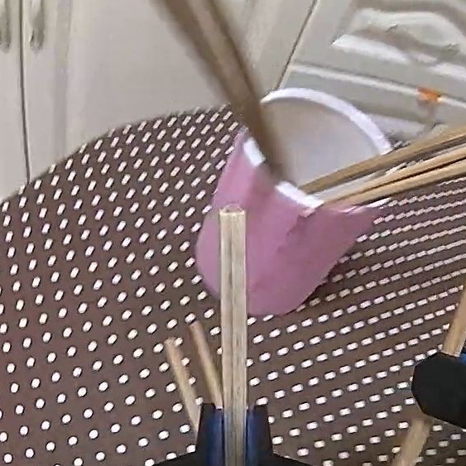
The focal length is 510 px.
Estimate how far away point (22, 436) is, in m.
0.24
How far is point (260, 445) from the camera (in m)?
0.10
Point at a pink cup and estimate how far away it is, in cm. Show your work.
Location: (297, 233)
Edge pixels: (221, 175), (362, 235)
Span in the image = √((362 - 221)² + (235 - 175)²) = 153 px
True span ≈ 7.4 cm
Depth = focal length × true span / span in the image = 510 × 7.4 / 153 = 24.7 cm
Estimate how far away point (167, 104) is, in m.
0.77
